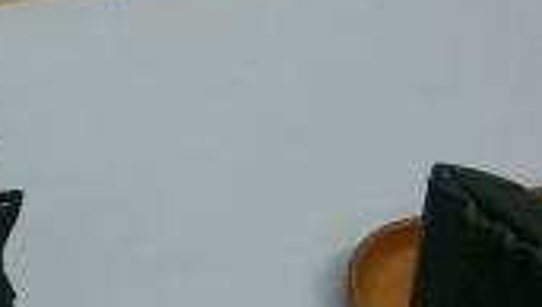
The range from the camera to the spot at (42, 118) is 30.9 cm.
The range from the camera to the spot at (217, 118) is 32.0 cm.
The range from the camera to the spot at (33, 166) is 28.4 cm.
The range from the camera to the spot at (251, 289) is 24.8 cm.
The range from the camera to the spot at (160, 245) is 25.9 cm.
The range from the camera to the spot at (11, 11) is 38.0 cm.
